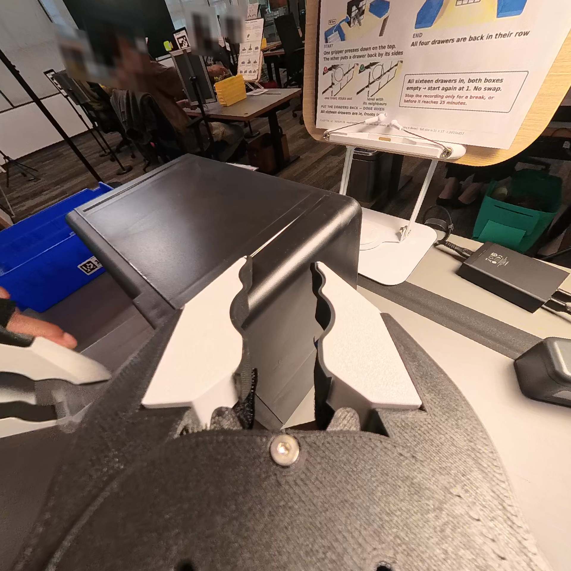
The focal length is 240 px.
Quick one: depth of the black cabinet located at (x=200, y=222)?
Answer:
Approximately 19.6 cm
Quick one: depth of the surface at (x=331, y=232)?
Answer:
Approximately 16.9 cm
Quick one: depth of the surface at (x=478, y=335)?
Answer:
Approximately 31.1 cm
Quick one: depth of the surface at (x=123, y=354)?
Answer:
Approximately 38.8 cm
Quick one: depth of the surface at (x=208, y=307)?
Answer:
Approximately 9.5 cm
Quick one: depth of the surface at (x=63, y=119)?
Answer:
Approximately 479.5 cm
